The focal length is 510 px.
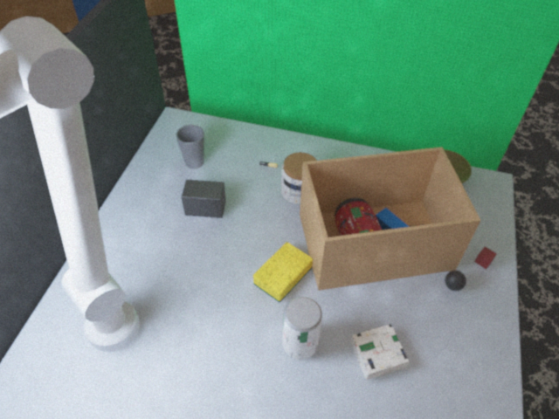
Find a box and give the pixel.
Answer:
(203, 198)

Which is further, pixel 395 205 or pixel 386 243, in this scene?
pixel 395 205

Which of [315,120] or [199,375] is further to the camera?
[315,120]

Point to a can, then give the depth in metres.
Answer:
(301, 327), 0.848 metres

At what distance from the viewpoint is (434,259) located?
40.08 inches

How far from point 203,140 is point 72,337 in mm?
500

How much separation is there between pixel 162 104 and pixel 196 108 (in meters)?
0.23

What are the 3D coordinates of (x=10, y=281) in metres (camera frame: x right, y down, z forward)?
(-0.472, 0.127, 0.923)

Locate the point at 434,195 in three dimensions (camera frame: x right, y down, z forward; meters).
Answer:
(0.343, -0.032, 1.113)

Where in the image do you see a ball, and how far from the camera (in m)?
(455, 280), 1.006 m

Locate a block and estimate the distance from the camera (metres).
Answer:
(485, 257), 1.052 metres

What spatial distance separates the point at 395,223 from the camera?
3.580 ft

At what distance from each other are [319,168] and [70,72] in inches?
22.61

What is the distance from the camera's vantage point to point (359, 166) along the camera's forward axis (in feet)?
3.46

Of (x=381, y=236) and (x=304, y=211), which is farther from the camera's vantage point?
(x=304, y=211)

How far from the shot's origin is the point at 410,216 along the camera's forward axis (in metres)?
1.16

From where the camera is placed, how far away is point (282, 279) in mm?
1010

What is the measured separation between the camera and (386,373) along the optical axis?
921mm

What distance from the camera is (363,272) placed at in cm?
100.9

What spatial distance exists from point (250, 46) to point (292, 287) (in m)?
0.70

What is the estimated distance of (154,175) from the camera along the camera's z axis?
1.23m
